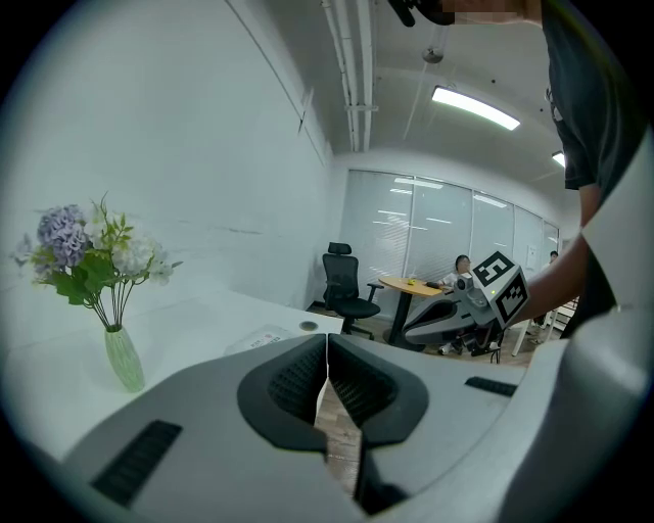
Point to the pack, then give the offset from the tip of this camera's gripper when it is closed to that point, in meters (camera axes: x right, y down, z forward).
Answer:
[264, 337], offset (-0.173, 0.147, 0.255)

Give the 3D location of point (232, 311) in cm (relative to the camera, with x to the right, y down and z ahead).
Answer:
(-38.3, 20.2, 55.2)

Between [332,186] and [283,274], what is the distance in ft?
6.482

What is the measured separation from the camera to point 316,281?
2.794 metres

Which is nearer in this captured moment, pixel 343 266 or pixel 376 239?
pixel 343 266

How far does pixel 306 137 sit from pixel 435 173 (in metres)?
2.425

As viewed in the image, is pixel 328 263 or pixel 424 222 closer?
pixel 328 263

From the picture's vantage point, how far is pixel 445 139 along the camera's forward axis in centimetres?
213.2

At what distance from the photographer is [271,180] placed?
1.002m

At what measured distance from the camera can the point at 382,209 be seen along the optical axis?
255.3 centimetres

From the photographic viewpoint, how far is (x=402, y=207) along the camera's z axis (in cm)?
248.8

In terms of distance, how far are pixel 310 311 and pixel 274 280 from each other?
4.952 ft

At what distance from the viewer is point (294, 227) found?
4.997ft

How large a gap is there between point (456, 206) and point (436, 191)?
47.4 cm

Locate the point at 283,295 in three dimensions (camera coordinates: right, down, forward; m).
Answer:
(-0.438, 0.347, 1.498)

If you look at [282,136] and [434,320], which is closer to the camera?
[434,320]

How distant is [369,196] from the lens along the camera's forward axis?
2.573 meters

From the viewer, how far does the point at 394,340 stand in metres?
1.891
